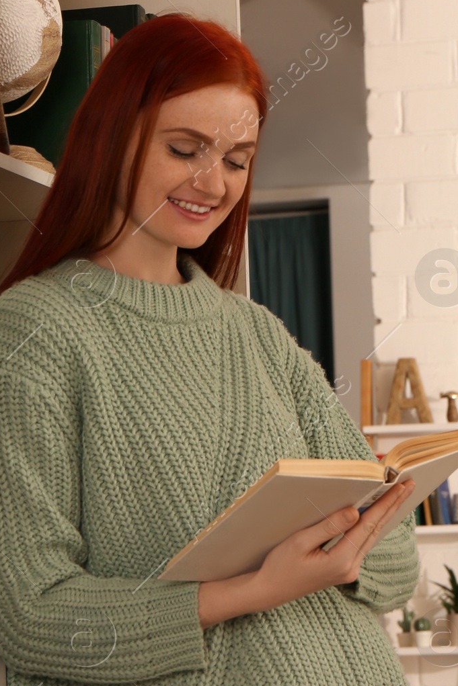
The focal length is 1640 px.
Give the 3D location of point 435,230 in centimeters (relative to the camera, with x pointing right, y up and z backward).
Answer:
(56, 30, -445)

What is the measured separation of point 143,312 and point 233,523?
1.15 ft

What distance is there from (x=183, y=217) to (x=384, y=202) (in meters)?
2.90

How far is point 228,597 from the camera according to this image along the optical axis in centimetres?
143

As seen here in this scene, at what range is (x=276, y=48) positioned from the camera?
6136mm

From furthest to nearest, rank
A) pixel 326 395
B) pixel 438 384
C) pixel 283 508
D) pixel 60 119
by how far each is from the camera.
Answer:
1. pixel 438 384
2. pixel 60 119
3. pixel 326 395
4. pixel 283 508

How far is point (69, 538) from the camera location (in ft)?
4.84

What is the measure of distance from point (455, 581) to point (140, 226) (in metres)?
2.81

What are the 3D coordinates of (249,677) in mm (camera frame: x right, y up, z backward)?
(18, -307, -1485)

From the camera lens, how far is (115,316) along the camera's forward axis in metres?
1.59

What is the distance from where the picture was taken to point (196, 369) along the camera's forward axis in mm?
1611

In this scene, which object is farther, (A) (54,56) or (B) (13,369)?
(A) (54,56)

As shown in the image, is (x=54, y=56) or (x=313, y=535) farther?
(x=54, y=56)

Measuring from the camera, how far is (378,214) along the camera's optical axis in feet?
14.7

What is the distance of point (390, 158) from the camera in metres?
4.50

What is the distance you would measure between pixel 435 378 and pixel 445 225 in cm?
41

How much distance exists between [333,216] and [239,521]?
7.07 metres

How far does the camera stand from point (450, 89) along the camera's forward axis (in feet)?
14.7

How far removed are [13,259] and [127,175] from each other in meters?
0.43

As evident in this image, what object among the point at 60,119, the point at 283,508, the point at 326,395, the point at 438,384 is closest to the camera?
the point at 283,508

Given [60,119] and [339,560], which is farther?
[60,119]

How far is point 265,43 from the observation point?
6086mm

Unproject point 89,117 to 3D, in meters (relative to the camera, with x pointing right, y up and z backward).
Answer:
(-0.14, 0.22, -1.63)
